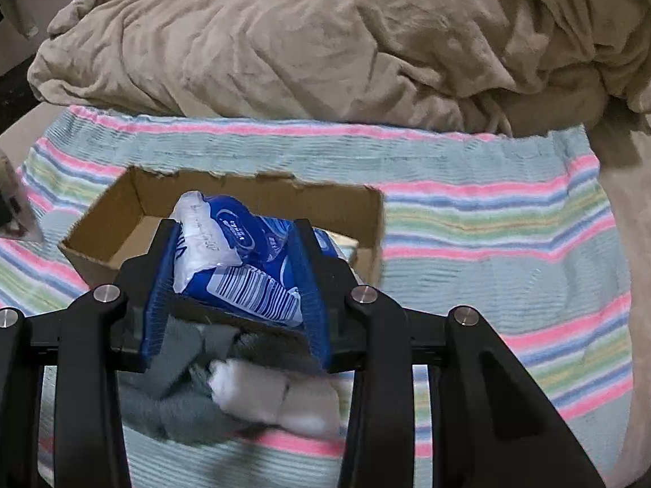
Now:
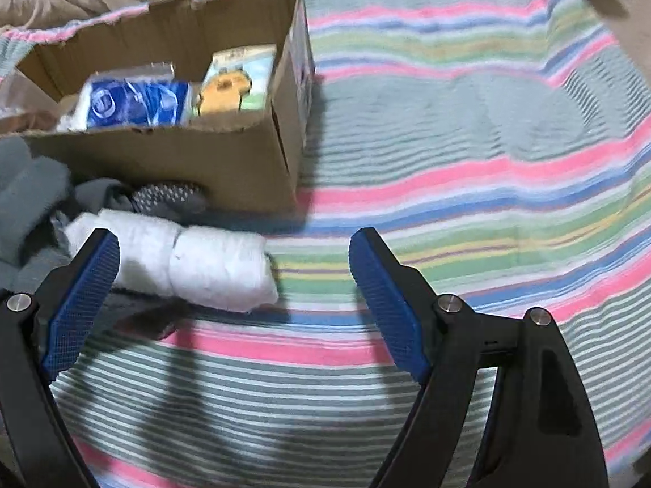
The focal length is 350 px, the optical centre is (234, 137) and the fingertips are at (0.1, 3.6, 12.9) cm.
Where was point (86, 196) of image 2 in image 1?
[213, 346]
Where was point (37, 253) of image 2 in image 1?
[179, 394]
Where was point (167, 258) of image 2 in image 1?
[277, 405]
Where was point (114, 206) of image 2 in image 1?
[236, 354]
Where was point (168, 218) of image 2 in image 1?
[275, 368]
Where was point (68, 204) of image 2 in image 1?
[202, 356]
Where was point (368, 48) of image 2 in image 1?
[420, 226]
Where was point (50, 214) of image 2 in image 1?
[189, 366]
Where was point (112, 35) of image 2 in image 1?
[212, 182]
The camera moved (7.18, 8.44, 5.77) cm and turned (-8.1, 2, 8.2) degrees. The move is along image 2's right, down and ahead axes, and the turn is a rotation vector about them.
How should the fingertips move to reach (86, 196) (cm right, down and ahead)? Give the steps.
In image 1: (213, 346)
Lens distortion: too large to triangulate
Estimated depth ≈ 15.4 cm
Right of the camera ≈ -7.0 cm
Down from the camera ≈ 2.8 cm
Offset = (right, down, depth) - fingertips = (-7.0, 2.8, 15.4) - (0.1, 3.6, 12.9) = (-7.1, -0.8, 2.5) cm
Between the fingers? no
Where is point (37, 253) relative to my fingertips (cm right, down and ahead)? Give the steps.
In image 1: (179, 394)
Lens distortion: too large to triangulate
Estimated depth ≈ 13.5 cm
Right of the camera ≈ -8.9 cm
Down from the camera ≈ 5.3 cm
Offset = (right, down, depth) - fingertips = (-8.9, 5.3, 13.5) - (0.1, 3.6, 12.9) = (-9.0, 1.7, 0.6) cm
Between the fingers? no
